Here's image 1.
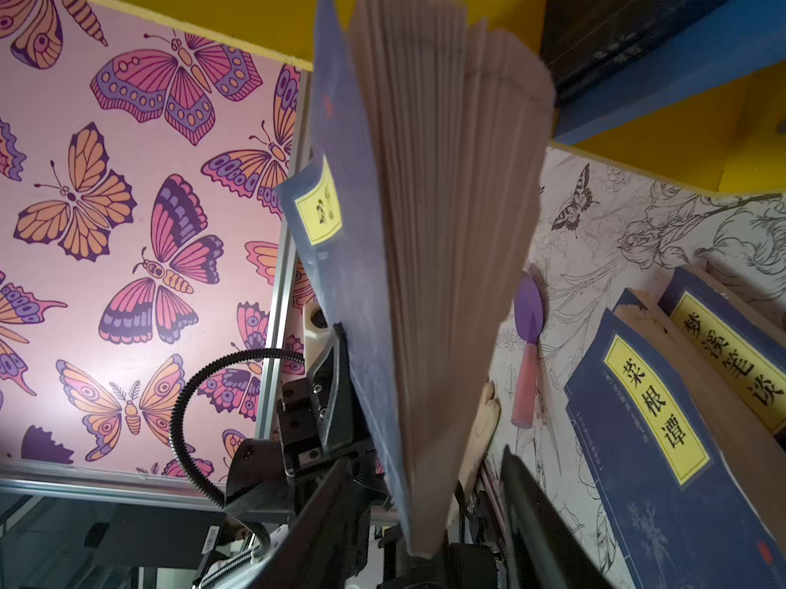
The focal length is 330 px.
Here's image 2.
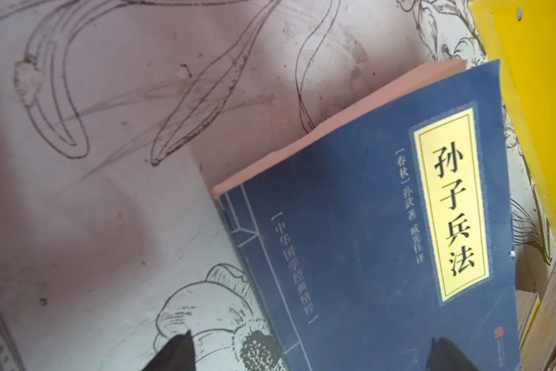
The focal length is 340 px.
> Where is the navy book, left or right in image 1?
right
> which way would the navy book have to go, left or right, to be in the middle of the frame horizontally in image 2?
left
